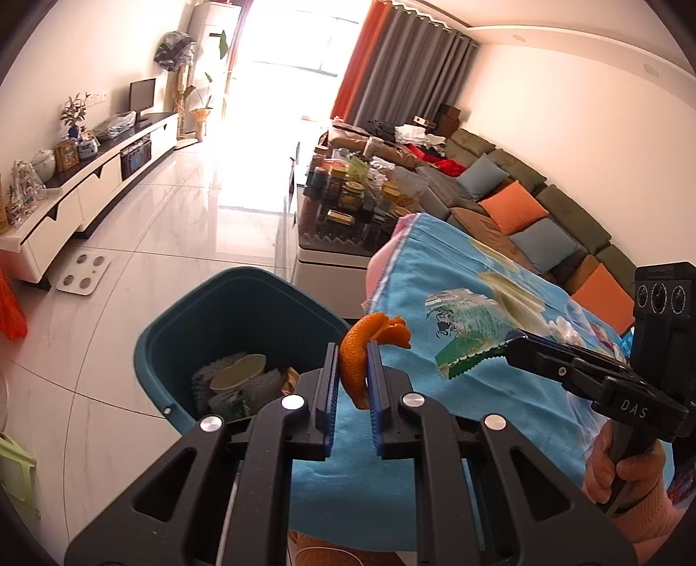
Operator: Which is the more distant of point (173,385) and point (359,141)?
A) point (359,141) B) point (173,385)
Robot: A
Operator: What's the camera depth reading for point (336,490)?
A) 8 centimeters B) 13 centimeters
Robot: B
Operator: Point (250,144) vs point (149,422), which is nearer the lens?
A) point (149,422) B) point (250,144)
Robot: A
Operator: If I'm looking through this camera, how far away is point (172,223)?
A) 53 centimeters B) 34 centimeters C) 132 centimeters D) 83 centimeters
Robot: C
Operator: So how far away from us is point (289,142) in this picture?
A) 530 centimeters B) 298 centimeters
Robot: B
